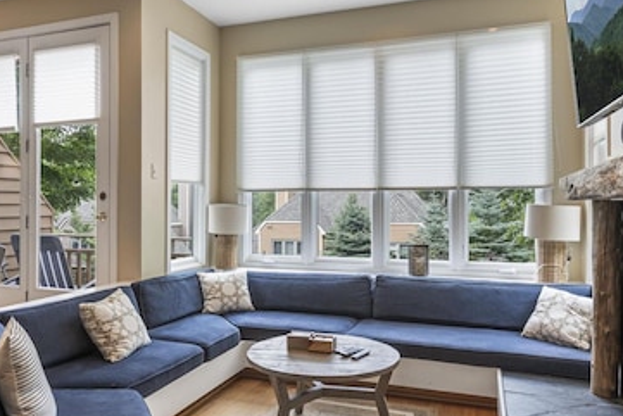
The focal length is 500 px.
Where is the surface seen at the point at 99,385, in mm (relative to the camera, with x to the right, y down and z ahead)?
(-1060, 881, 2414)

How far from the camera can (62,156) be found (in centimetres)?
396

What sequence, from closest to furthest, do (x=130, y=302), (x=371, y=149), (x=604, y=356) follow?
(x=604, y=356), (x=130, y=302), (x=371, y=149)

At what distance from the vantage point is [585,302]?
10.8 feet

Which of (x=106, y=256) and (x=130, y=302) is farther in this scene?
(x=106, y=256)

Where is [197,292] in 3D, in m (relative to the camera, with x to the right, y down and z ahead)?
(-0.92, 0.67, 3.92)

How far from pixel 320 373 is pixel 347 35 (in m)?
3.09

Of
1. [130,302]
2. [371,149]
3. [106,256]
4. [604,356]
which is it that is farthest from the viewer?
[371,149]

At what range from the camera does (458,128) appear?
4193 mm

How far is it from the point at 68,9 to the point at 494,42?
11.2 feet

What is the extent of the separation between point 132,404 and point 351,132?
3.00 metres

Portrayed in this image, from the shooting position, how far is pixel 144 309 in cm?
338

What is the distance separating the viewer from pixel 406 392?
3.45 metres

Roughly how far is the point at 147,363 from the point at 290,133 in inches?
101

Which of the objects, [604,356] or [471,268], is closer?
[604,356]

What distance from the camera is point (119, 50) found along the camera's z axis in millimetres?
3655

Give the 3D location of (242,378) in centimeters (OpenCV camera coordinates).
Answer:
(-53, 128, 373)

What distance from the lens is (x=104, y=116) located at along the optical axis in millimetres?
3738

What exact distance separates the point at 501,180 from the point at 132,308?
2.96 m

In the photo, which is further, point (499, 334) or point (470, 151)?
point (470, 151)

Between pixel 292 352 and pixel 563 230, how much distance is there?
211 cm

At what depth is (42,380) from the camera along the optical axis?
1.84m

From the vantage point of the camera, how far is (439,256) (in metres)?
4.34
